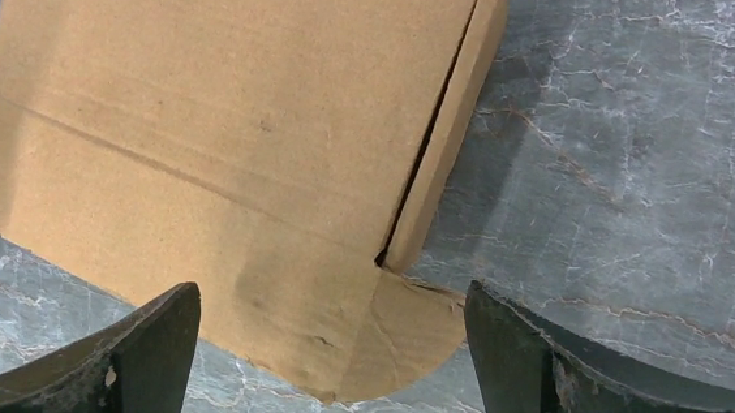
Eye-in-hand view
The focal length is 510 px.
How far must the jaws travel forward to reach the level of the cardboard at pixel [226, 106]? The cardboard at pixel [226, 106] is 2.2 inches ahead.
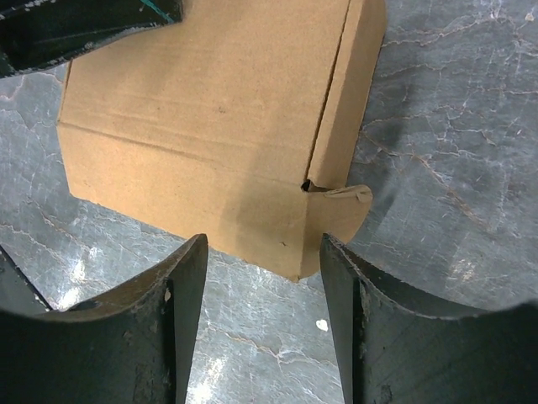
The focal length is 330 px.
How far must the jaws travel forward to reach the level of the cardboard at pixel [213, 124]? The cardboard at pixel [213, 124] is 1.8 inches ahead.
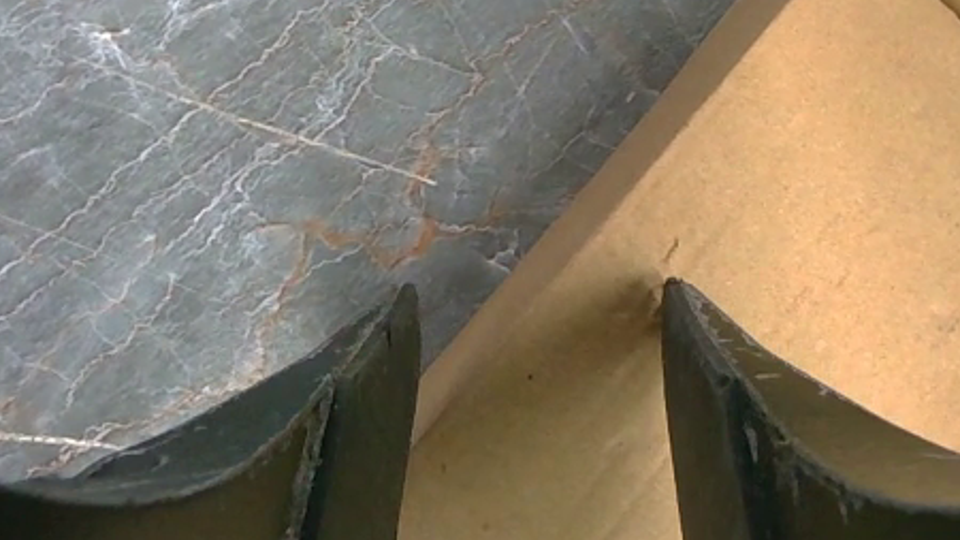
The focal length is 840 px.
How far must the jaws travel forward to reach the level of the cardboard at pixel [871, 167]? The cardboard at pixel [871, 167] is 1.0 inches ahead.
